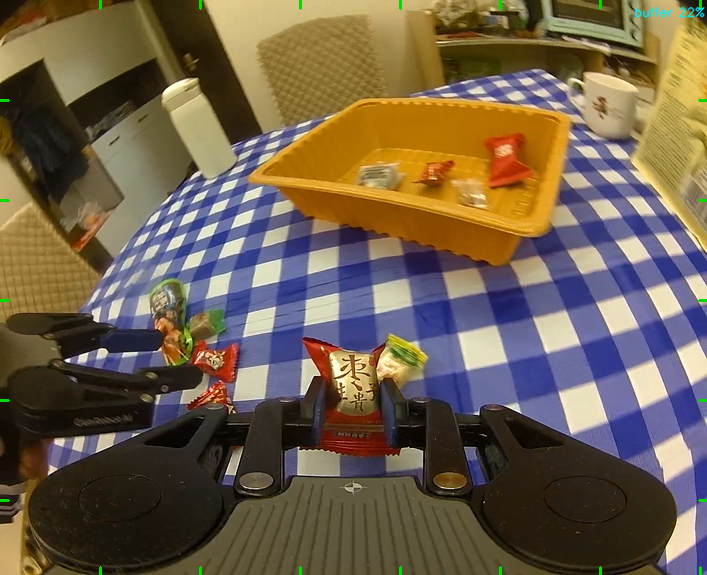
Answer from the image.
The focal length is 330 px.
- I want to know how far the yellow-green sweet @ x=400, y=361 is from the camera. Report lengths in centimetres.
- 20 cm
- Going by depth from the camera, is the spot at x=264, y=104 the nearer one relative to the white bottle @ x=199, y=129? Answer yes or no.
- No
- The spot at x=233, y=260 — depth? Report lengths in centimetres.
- 33 cm
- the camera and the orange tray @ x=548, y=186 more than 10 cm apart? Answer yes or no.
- Yes
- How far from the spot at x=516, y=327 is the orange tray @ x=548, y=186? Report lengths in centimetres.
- 10 cm
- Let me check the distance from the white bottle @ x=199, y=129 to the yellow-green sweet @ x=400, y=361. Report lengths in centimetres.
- 50 cm
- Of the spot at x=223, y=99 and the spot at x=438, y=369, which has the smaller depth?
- The spot at x=438, y=369
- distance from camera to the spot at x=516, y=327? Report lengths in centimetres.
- 20 cm
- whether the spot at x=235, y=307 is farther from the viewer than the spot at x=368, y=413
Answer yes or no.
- Yes
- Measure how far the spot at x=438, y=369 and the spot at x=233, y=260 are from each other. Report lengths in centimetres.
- 24 cm
